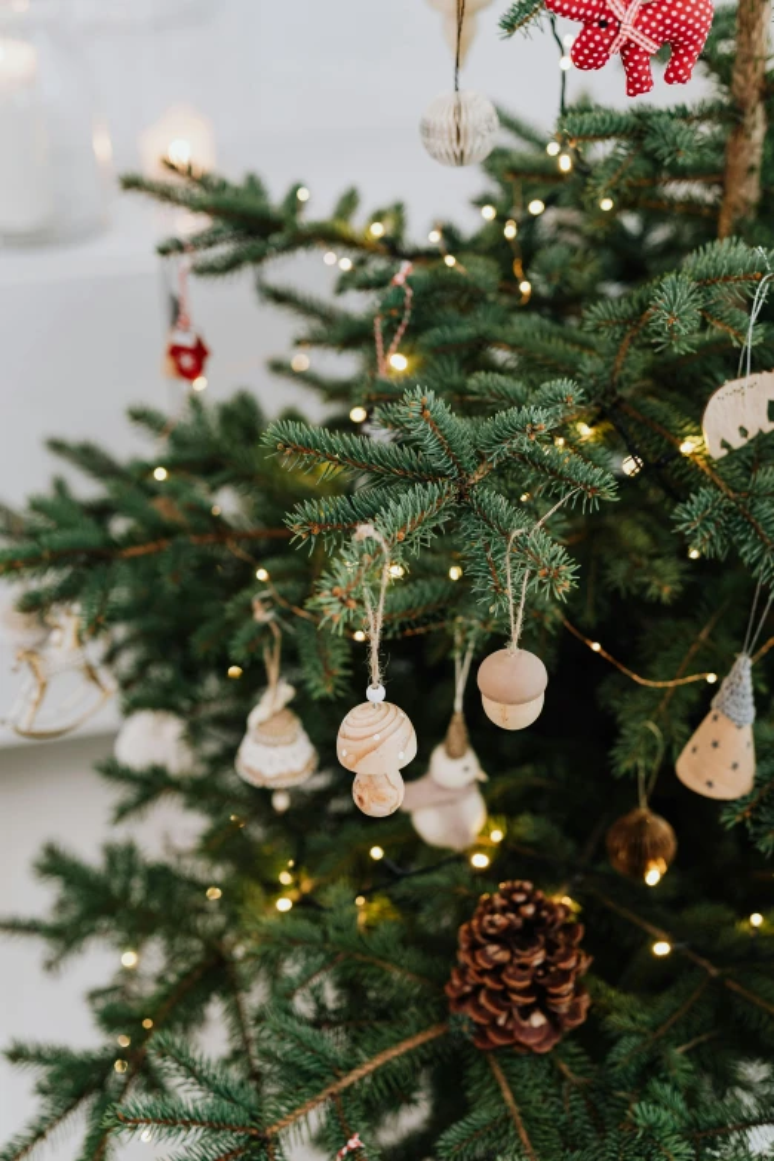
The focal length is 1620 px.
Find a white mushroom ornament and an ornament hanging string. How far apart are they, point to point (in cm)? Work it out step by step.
White mushroom ornament: at (377, 752), depth ≈ 63.2 cm
Ornament hanging string: at (380, 601), depth ≈ 61.2 cm
Gap in the image plane ≈ 5.9 cm
Depth gap = 63.2 - 61.2 = 2.0 cm
Distance = √(gap in the image plane² + depth gap²) = √(5.9² + 2.0²) = 6.2 cm
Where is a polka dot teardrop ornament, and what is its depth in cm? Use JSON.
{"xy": [724, 740], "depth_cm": 72.7}
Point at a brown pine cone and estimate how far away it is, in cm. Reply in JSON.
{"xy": [519, 970], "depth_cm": 76.4}
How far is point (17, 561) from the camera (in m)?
0.858
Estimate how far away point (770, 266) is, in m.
0.670
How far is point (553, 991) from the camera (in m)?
0.760
